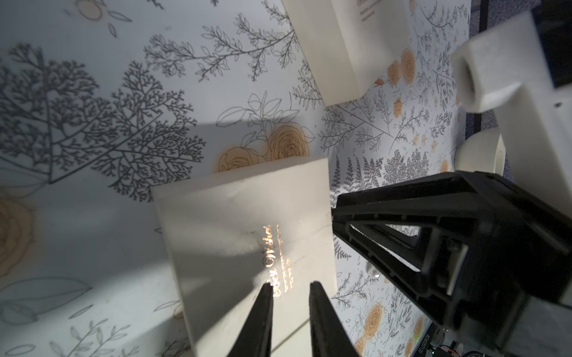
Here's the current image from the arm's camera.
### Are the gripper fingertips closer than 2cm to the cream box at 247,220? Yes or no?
No

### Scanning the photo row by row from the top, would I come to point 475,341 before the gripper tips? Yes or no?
No

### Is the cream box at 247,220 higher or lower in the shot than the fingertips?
Higher

